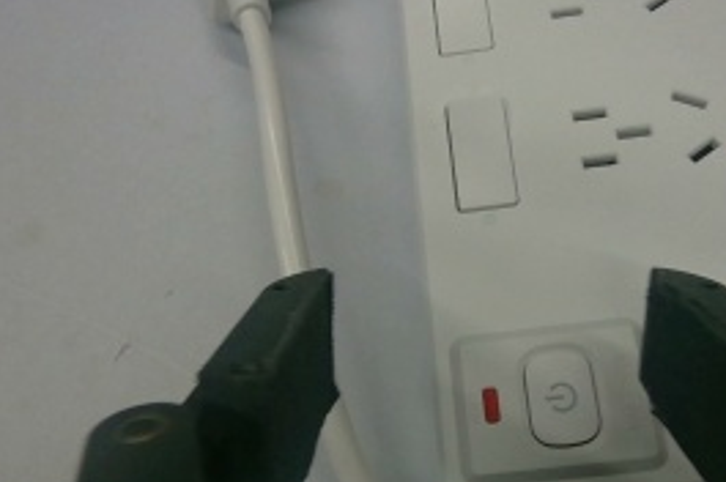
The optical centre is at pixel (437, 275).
What is the 3D position of the white power strip relative to the camera, given as x, y, z in cm with axes x right, y down, z forward?
Answer:
3.8, -2.5, 13.4
How is the power button positioned relative to the camera? Give its x, y, z in cm, where the axes are x right, y down, z forward.
Answer:
2.3, 1.9, 11.7
The camera defines the axes x right, y down, z forward. What's the position of the small red light relative to it in cm?
Answer:
1.0, 2.6, 11.5
